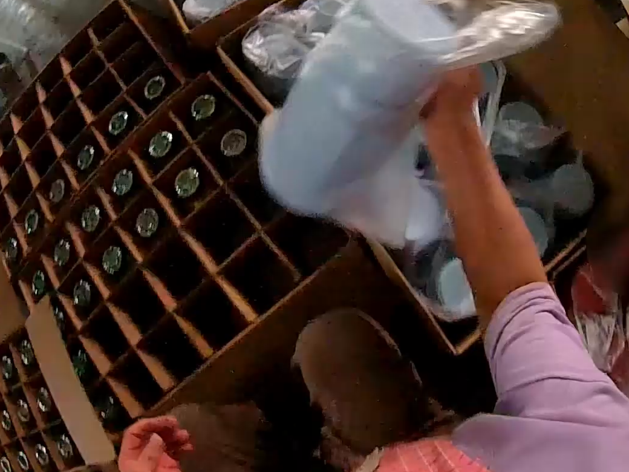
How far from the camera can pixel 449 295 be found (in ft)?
1.778

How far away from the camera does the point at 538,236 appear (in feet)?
1.766

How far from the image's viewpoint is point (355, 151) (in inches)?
14.76

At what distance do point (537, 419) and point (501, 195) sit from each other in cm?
21.7

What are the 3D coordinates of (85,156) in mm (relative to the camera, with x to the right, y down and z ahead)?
(-510, -178, 710)

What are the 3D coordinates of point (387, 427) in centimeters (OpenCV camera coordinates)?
(8.5, 22.2, 39.0)

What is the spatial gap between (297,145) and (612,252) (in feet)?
1.836

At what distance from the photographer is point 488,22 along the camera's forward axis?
0.874 ft

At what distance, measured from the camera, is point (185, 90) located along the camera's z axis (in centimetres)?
69.7

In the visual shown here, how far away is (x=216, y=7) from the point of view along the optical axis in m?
0.646

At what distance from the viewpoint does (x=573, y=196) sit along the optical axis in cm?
52.6

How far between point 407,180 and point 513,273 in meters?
0.174

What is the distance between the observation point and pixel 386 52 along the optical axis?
25.8cm

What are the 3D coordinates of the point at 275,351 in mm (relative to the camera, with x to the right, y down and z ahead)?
(-65, 192, 605)

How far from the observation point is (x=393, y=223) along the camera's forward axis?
1.527 feet
